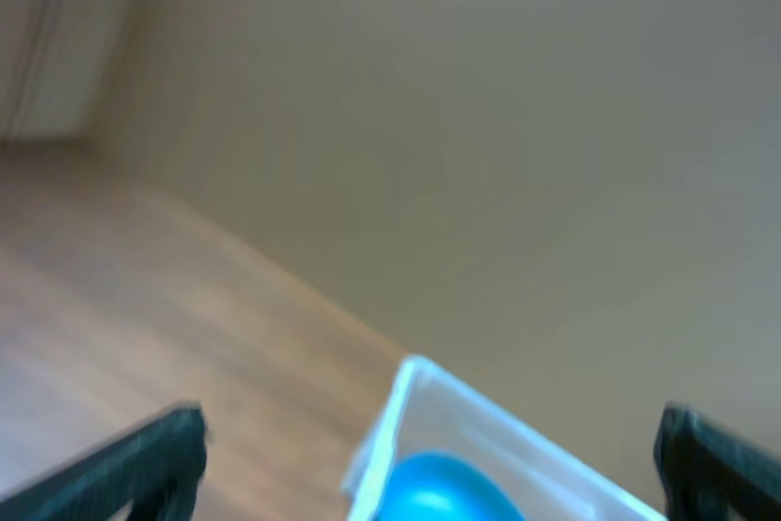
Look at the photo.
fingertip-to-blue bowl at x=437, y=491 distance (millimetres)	438
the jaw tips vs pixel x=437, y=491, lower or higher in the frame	higher
